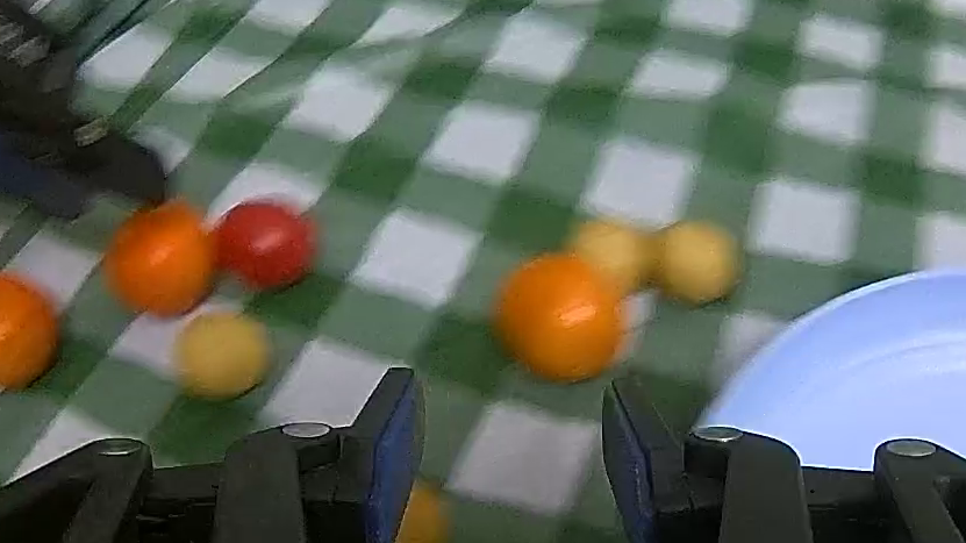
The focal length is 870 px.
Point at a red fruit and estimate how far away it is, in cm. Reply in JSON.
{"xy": [267, 243], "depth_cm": 26.9}
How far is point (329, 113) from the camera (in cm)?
33.7
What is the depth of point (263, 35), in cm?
37.6
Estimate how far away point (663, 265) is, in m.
0.273
